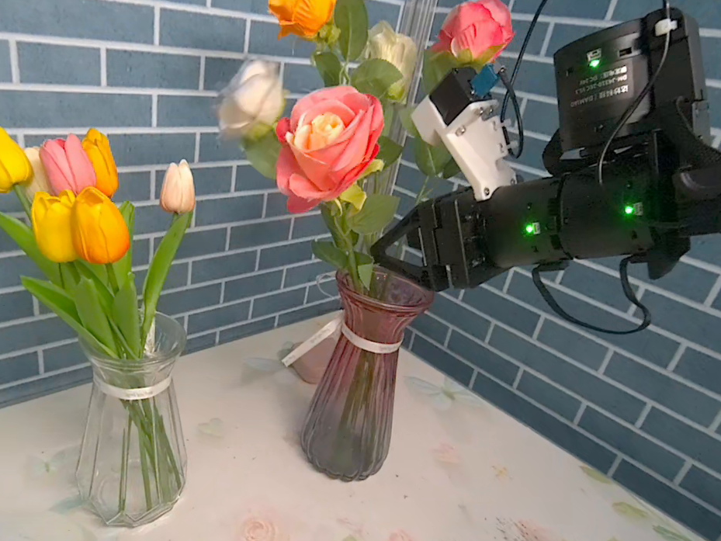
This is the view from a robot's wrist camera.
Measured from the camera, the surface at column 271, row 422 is 644 millimetres away.
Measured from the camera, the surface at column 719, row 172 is 334 millimetres away.
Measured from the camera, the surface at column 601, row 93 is 363 millimetres away.
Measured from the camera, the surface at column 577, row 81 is 369 millimetres away.
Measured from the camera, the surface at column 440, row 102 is 433 millimetres away.
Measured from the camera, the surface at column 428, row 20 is 848 millimetres away.
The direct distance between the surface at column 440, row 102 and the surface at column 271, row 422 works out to 405 millimetres.
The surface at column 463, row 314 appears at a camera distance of 883 millimetres.
